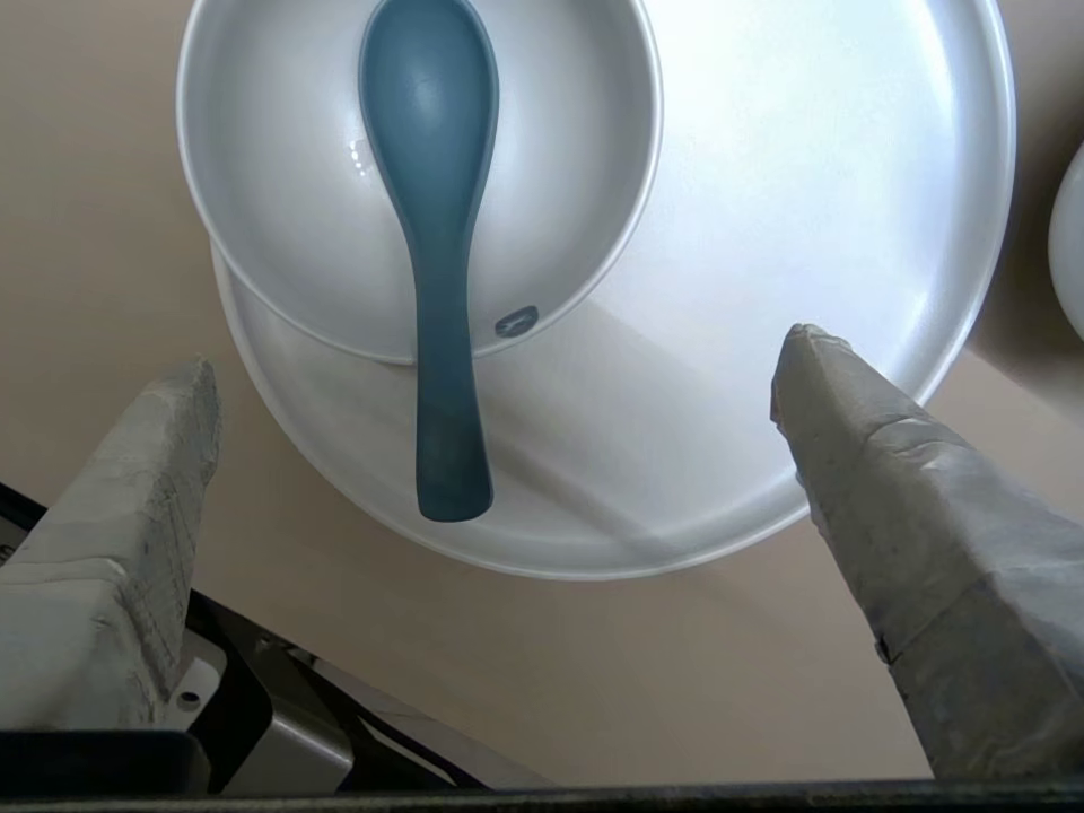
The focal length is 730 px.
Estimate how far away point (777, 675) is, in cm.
29.1
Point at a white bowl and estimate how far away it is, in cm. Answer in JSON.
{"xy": [262, 227], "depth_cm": 21.0}
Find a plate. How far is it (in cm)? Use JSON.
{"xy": [792, 169], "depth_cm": 22.4}
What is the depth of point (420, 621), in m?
0.297
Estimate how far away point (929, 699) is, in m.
0.080
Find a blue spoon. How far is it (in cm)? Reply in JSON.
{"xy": [431, 227], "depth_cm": 20.8}
